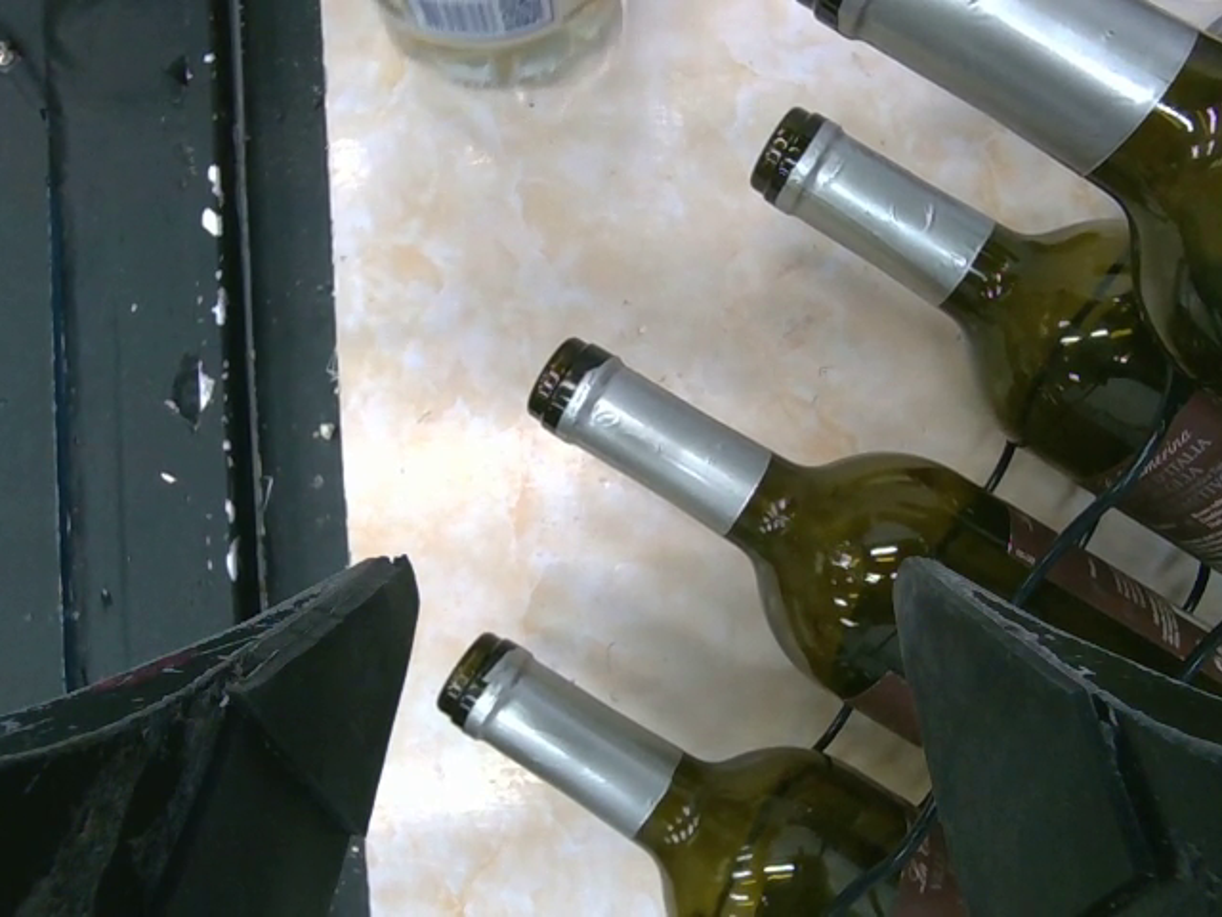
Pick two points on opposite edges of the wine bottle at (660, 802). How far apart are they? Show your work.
Physical size ≈ 11.5 cm
Edge pixels: (466, 732), (860, 874)
Apparent size = √((860 - 466)² + (874 - 732)²) = 419 px
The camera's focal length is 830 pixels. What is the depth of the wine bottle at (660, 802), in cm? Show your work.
Distance = focal length × physical size / apparent size = 830 × 11.5 / 419 = 22.8 cm
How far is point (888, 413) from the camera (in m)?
0.296
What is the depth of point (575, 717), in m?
0.237
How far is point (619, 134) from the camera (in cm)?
30.5
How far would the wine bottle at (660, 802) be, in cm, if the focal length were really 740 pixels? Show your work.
Distance = focal length × physical size / apparent size = 740 × 11.5 / 419 = 20.3 cm
